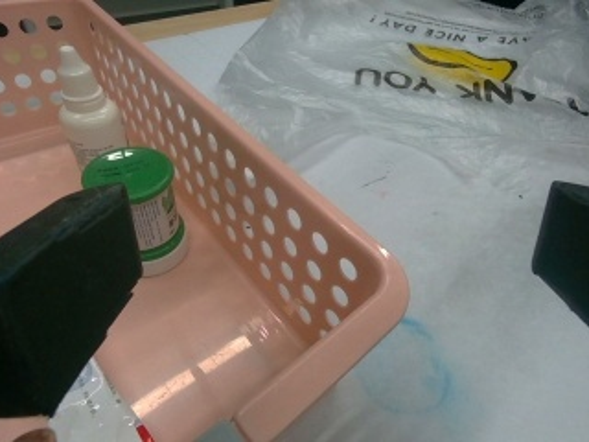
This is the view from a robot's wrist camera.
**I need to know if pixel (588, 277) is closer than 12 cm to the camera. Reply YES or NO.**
YES

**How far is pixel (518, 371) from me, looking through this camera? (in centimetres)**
The estimated depth of pixel (518, 371) from the camera is 18.9 cm.

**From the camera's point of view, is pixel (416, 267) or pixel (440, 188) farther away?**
Measured from the camera, the farther of pixel (440, 188) and pixel (416, 267) is pixel (440, 188).

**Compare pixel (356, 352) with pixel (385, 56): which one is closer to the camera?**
From the camera's viewpoint, the closer of pixel (356, 352) and pixel (385, 56) is pixel (356, 352).

